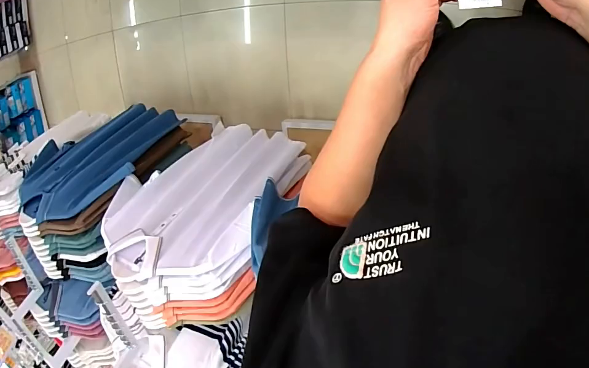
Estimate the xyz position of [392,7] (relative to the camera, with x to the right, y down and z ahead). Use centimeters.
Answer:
(8.5, -17.1, 32.9)

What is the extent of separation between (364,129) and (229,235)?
61.6 cm

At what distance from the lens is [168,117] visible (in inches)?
61.44

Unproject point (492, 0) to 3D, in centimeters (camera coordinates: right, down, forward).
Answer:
(18.7, -19.2, 31.3)

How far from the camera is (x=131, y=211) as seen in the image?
1045 mm

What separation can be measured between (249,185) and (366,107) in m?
0.75

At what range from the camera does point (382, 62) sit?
0.35 metres

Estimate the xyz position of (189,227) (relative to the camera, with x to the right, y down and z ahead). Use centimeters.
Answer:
(-28.2, 10.8, 96.7)

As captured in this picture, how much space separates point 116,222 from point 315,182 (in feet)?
2.65

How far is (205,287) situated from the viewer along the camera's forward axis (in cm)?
87.8

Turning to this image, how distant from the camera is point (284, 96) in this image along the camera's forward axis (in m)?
1.72

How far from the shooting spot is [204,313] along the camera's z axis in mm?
906

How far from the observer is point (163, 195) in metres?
1.10

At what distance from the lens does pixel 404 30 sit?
33.0 centimetres

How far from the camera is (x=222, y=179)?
1.13 meters

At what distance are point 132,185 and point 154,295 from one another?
0.41 m
